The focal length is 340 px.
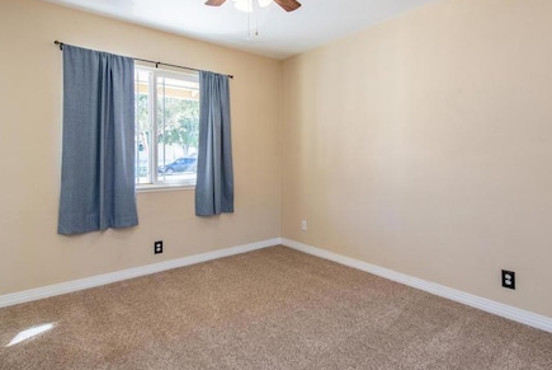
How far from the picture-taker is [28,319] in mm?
2625

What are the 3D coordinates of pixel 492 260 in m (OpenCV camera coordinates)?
(1.66, 0.57, 2.59)

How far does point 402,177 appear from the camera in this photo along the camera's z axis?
10.4 ft

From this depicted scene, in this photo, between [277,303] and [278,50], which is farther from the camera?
[278,50]

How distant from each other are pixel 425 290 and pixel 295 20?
2.74m

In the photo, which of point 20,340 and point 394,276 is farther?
point 394,276

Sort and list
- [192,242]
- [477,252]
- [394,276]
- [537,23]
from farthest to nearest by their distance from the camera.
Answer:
[192,242], [394,276], [477,252], [537,23]

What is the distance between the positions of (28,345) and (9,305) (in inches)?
31.0

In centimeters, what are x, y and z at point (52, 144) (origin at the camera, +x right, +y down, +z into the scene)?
(-192, -36, 299)

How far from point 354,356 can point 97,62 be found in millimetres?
3161

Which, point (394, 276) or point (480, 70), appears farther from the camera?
point (394, 276)

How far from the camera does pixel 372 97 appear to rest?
3.38m

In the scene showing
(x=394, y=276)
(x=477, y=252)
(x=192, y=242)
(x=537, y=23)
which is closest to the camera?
(x=537, y=23)

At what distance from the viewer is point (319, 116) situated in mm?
3998

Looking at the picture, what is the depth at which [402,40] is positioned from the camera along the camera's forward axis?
120 inches

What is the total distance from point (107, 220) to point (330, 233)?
233cm

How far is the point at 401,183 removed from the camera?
319 cm

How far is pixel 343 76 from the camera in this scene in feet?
12.0

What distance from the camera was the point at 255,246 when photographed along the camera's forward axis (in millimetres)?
4417

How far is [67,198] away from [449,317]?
10.7 feet

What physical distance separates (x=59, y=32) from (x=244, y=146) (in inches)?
84.8

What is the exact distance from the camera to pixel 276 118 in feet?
14.8

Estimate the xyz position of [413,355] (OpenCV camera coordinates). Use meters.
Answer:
(0.83, 1.01, 2.09)
